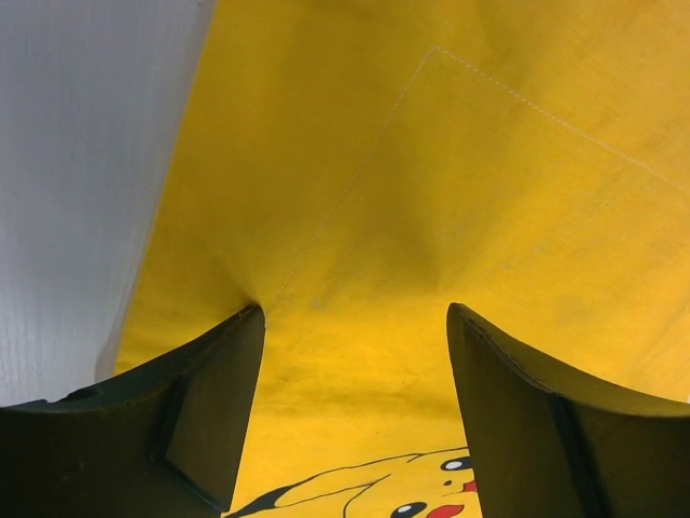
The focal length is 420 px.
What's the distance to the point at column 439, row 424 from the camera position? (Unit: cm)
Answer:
Roughly 23.2 cm.
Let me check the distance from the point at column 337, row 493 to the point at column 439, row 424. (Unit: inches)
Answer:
Roughly 3.6 in.
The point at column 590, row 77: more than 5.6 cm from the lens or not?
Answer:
Yes.
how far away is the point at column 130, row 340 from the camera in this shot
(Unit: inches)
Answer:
Roughly 5.5 in.
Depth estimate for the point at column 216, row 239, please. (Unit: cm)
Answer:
Roughly 12.1 cm.
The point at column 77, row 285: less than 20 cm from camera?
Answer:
Yes.
